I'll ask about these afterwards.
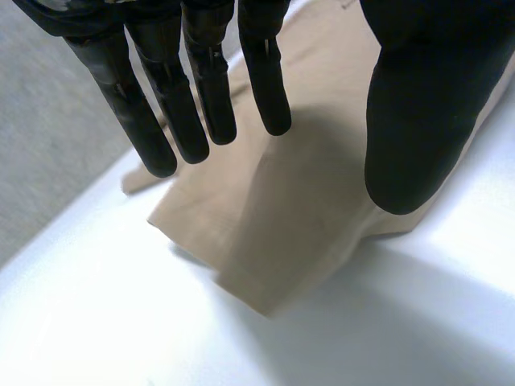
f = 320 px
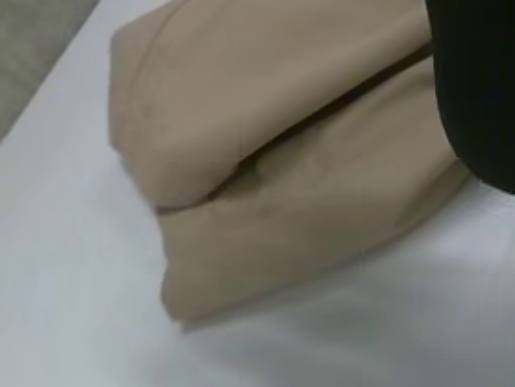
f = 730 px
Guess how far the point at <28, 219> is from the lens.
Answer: The depth is 53.1cm.
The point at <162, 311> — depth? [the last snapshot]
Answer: The point at <162, 311> sits about 35.7cm away.
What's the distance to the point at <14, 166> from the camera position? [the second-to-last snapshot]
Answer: Its depth is about 58.4cm.
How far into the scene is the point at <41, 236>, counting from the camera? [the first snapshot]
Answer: Around 59.2cm.
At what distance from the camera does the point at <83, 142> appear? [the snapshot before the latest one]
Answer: Somewhere near 63.7cm.
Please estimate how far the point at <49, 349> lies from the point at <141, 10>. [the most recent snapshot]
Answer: The distance is about 33.7cm.
